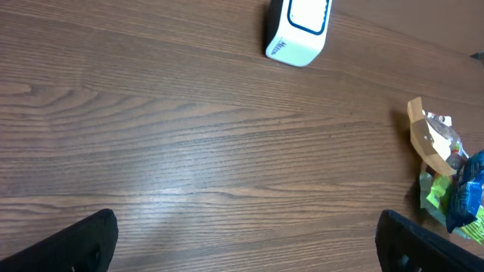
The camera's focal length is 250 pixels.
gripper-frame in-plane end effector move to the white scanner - 8.5 centimeters to the right, 6.9 centimeters up
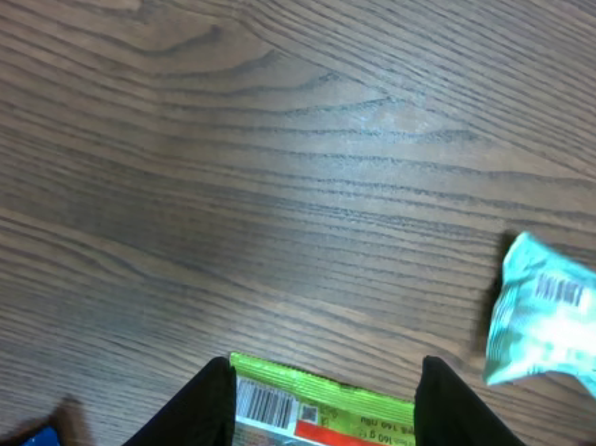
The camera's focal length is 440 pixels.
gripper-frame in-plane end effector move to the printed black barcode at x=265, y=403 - 2.9 centimeters to the left, 12.0 centimeters down
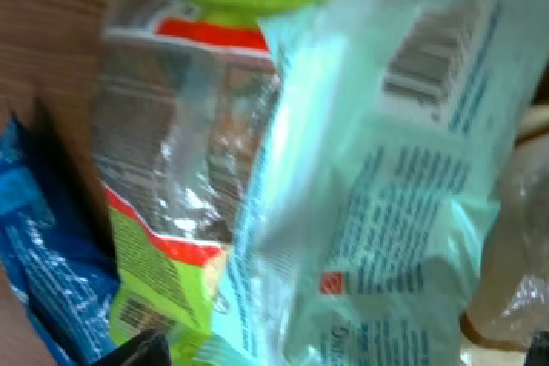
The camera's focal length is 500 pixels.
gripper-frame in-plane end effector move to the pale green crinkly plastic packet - 1.4 centimeters to the right, 5.0 centimeters up
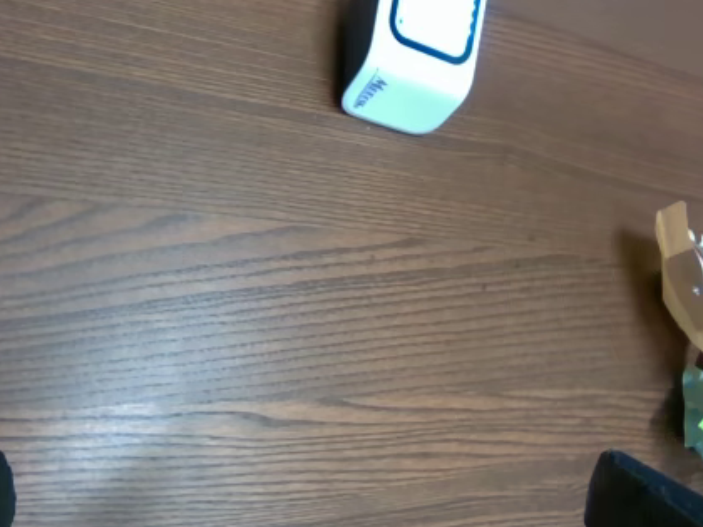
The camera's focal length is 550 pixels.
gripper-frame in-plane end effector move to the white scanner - 8.5 centimeters to the right, 7.2 centimeters up
